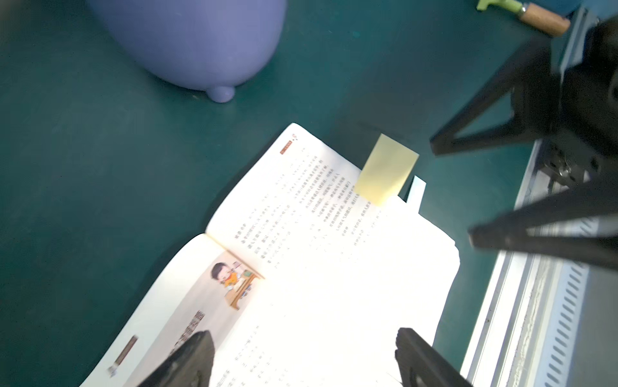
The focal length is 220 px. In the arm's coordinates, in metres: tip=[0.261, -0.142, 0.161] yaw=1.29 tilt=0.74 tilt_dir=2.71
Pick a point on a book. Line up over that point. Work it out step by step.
Book: pixel (310, 270)
Where the gripper would land: (289, 288)
Offset right in the picture ~ 0.022 m
Offset up in the picture ~ 0.016 m
Picture right, in the arm's axes = (cos(yaw), sin(yaw)) = (cos(1.29), sin(1.29)) = (0.277, 0.961)
Picture up, in the arm's axes = (-sin(yaw), cos(yaw)) = (-0.961, 0.277)
Move = offset right * picture right + offset up * picture up = 0.022 * (0.277, 0.961) + 0.016 * (-0.961, 0.277) = (-0.009, 0.026) m
New position = tip + move = (0.261, -0.142) + (-0.009, 0.026) = (0.252, -0.116) m
Distance to move = sqrt((-0.009)**2 + 0.026**2) = 0.028 m
Lined up to begin with (within 0.02 m)? 0.028 >= 0.02, so no
